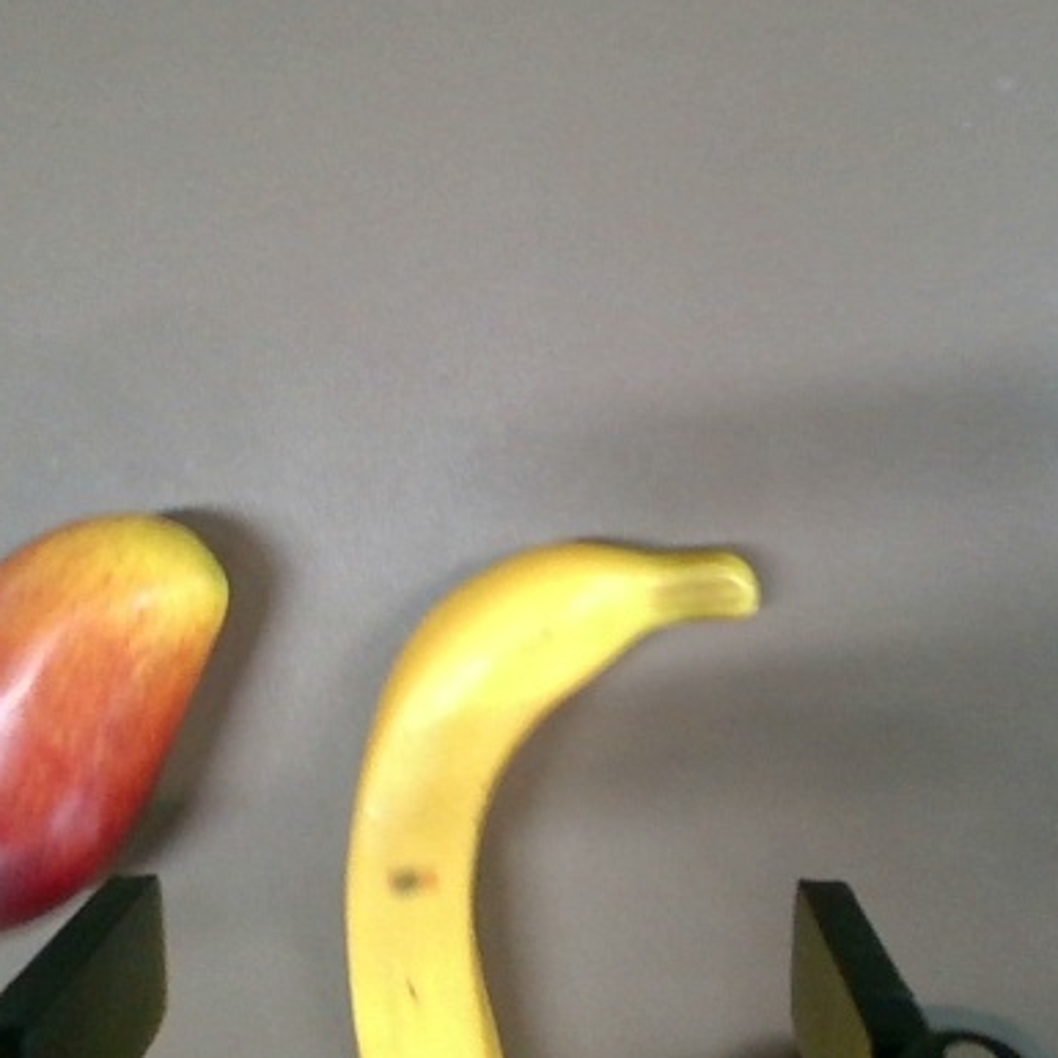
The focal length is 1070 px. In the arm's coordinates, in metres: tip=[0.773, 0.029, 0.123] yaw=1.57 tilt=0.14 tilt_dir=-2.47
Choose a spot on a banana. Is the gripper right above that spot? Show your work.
Banana: pixel (443, 828)
Going straight down, the gripper lands at: (548, 772)
Error right in the picture ≈ -0.022 m
Error up in the picture ≈ -0.005 m
Picture right, in the arm's axes = (cos(yaw), sin(yaw)) = (cos(1.57), sin(1.57)) = (0.001, 1.000)
Picture up, in the arm's axes = (-sin(yaw), cos(yaw)) = (-1.000, 0.001)
Move = error right × picture right + error up × picture up = -0.022 × (0.001, 1.000) + (-0.005) × (-1.000, 0.001) = (0.005, -0.022) m
Goal = tip + move = (0.773, 0.029) + (0.005, -0.022) = (0.778, 0.007) m
Distance to move = √(0.005² + (-0.022)²) = 0.023 m
Lined up (within 0.02 m)? 0.023 ≥ 0.02, so no
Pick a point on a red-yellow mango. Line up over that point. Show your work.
Red-yellow mango: pixel (37, 721)
Going straight down, the gripper lands at: (548, 772)
Error right in the picture ≈ -0.113 m
Error up in the picture ≈ 0.022 m
Picture right, in the arm's axes = (cos(yaw), sin(yaw)) = (cos(1.57), sin(1.57)) = (0.001, 1.000)
Picture up, in the arm's axes = (-sin(yaw), cos(yaw)) = (-1.000, 0.001)
Move = error right × picture right + error up × picture up = -0.113 × (0.001, 1.000) + 0.022 × (-1.000, 0.001) = (-0.022, -0.113) m
Goal = tip + move = (0.773, 0.029) + (-0.022, -0.113) = (0.751, -0.084) m
Distance to move = √((-0.022)² + (-0.113)²) = 0.115 m
Lined up already (within 0.02 m)? 0.115 ≥ 0.02, so no
